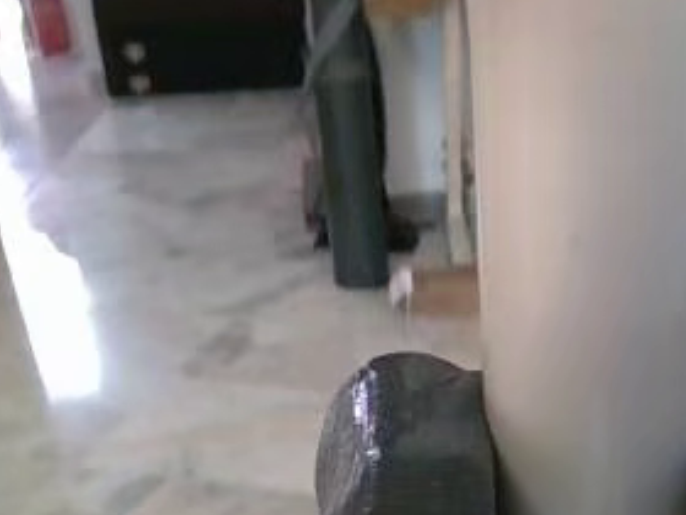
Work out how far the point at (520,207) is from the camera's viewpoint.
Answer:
Roughly 0.070 m.
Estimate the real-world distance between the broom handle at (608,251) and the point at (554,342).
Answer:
Roughly 0.009 m.
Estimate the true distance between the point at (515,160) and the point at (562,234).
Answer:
Roughly 0.006 m.
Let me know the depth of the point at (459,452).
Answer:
Roughly 0.080 m.
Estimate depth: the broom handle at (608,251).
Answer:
Roughly 0.070 m.
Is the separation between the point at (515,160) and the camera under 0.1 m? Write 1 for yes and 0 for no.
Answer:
1
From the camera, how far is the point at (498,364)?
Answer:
Roughly 0.082 m.
